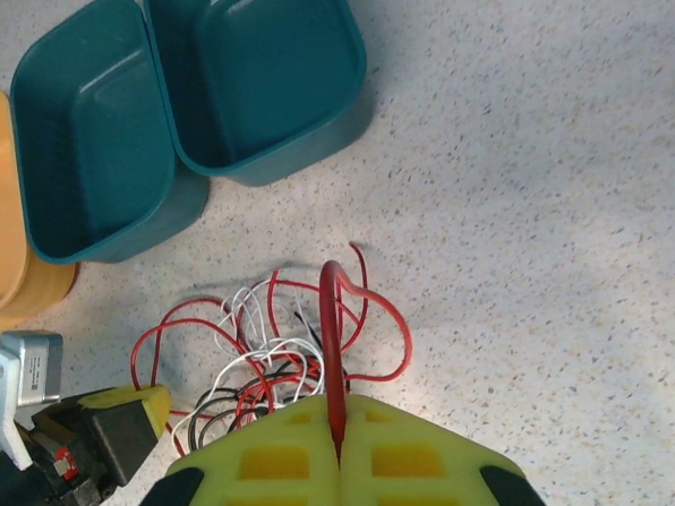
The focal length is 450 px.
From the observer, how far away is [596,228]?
296mm

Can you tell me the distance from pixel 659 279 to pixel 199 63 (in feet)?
1.378

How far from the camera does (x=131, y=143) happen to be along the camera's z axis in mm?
448

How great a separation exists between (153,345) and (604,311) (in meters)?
0.357

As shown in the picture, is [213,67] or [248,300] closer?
[248,300]

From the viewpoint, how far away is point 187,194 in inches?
14.41

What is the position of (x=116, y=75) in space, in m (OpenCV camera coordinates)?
(-0.239, -0.192, 0.473)

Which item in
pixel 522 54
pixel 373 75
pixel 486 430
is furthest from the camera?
pixel 373 75

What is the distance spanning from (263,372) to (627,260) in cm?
26.8

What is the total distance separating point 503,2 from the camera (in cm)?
35.0

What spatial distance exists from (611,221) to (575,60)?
4.84 inches

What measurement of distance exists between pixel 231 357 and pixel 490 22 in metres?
0.342

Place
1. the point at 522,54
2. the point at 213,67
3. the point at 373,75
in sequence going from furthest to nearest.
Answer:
the point at 213,67 → the point at 373,75 → the point at 522,54

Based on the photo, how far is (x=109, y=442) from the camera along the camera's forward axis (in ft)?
0.951

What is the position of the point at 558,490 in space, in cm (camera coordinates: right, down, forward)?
(13.7, 14.8, 27.3)

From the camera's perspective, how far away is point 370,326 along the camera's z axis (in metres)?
0.333

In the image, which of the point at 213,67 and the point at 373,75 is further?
the point at 213,67

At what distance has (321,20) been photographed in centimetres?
39.9

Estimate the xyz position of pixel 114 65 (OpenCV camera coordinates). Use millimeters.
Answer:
(-239, -202, 471)

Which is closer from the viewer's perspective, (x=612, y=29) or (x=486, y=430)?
(x=486, y=430)

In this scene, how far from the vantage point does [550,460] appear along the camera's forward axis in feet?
0.910

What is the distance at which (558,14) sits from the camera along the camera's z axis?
333 millimetres

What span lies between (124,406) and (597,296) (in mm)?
326
